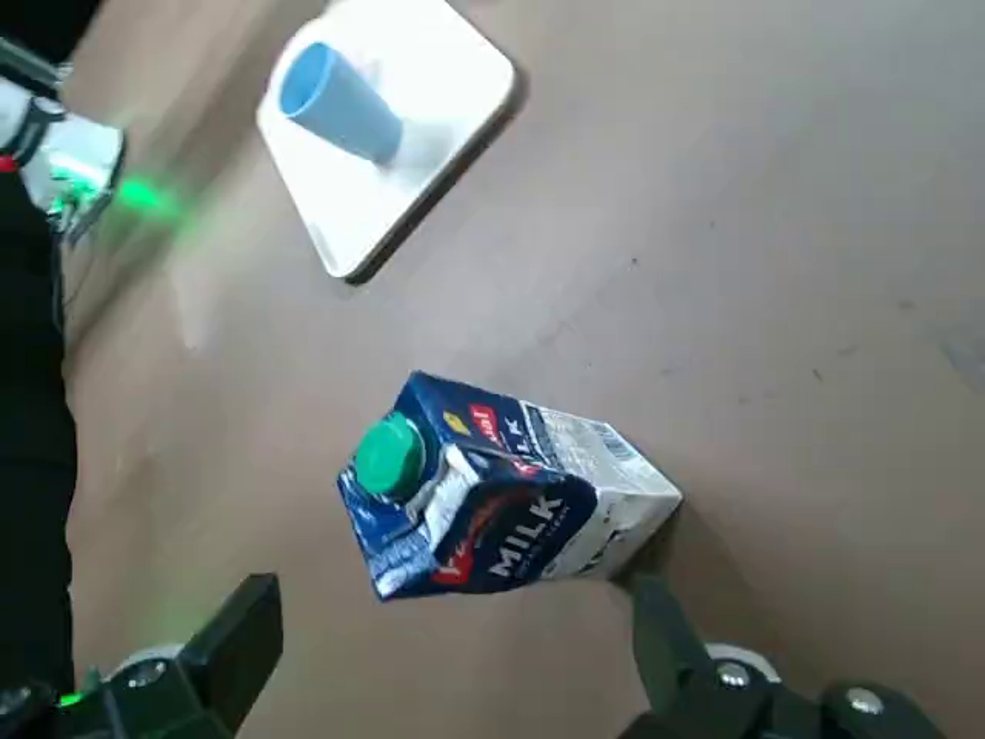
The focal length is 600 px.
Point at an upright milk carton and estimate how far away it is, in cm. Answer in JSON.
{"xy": [499, 501], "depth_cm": 23.0}
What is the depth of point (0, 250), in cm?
104.0
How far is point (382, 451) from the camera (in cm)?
24.6
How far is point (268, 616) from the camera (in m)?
0.14
